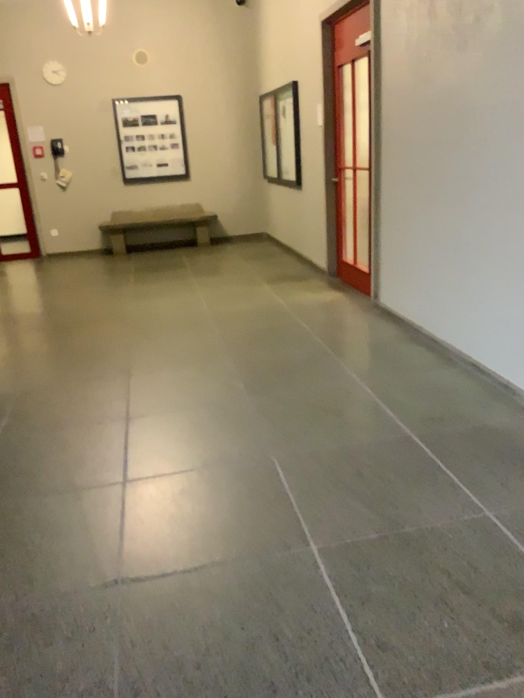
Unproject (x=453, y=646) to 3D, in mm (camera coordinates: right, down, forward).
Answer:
(548, 869, 1671)

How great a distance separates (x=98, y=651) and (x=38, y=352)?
3.06m

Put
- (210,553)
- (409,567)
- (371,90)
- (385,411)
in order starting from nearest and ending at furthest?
(409,567), (210,553), (385,411), (371,90)

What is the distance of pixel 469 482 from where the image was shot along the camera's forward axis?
2428 millimetres

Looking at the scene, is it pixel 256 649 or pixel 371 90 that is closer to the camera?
pixel 256 649

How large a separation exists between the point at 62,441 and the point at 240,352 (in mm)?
1475

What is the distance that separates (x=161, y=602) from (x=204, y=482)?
70cm

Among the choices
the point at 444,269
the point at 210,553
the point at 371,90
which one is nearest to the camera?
the point at 210,553

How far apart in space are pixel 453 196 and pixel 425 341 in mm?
1028

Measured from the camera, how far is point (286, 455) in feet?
9.02

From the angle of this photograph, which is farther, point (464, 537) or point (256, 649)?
point (464, 537)

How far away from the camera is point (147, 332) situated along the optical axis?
4.70 metres

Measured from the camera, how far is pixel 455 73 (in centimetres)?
334

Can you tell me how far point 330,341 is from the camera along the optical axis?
4254 mm

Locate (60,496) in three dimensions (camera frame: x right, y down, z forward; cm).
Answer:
(-88, 68, 256)

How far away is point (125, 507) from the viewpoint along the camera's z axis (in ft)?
8.01

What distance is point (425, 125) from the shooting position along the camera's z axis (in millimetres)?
3744

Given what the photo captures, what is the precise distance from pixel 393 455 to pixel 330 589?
908mm

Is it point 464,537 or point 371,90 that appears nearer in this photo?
point 464,537

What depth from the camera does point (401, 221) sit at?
4320mm

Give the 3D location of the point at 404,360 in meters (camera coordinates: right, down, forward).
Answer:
(0.93, 0.12, 3.80)

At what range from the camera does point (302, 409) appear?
10.5 feet

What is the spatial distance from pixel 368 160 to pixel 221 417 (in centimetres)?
266
